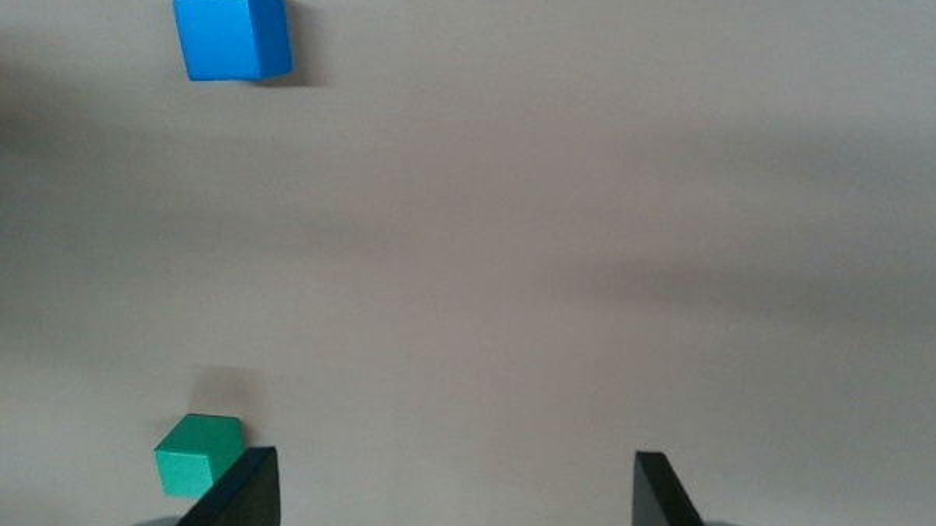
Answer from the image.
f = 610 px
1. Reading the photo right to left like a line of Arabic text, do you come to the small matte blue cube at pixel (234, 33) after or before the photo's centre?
After.
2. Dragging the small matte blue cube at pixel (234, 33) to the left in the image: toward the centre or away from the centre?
Away from the centre.
